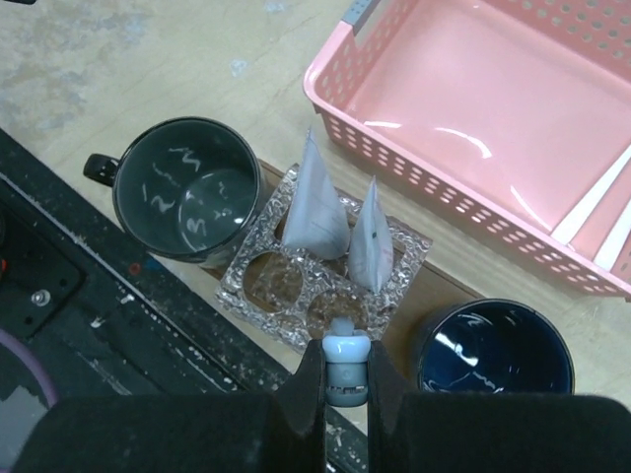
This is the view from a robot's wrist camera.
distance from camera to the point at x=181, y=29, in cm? 42.0 cm.
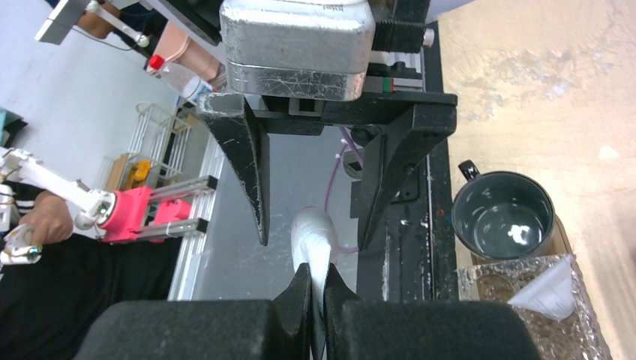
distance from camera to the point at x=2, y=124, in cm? 188.1 cm.
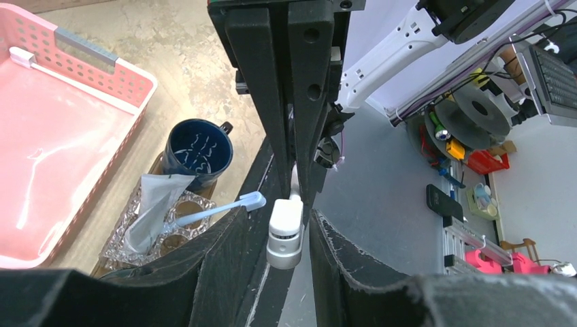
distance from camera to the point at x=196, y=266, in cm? 7.6 cm.
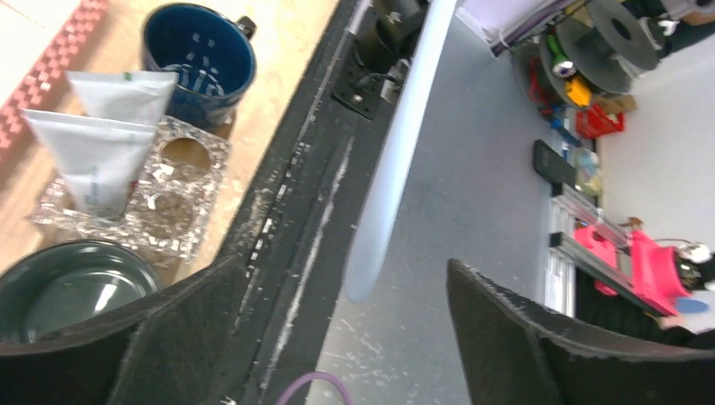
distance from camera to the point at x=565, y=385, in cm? 6.3 cm.
